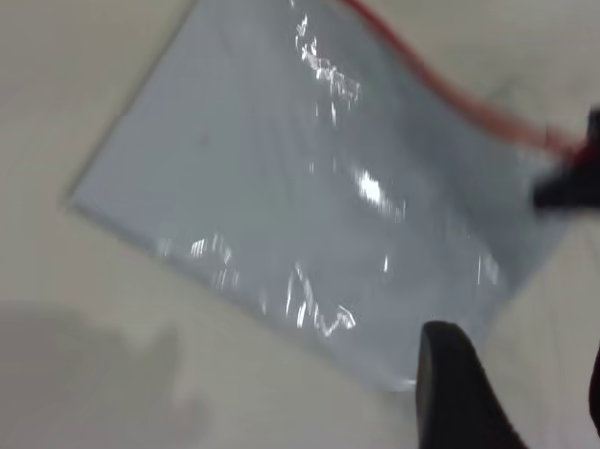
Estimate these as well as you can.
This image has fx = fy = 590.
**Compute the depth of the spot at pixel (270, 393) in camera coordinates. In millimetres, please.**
396

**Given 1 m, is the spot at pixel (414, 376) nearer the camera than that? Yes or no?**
yes

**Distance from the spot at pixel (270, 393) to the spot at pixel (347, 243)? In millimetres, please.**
122

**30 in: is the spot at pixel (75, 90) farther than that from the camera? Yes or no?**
no

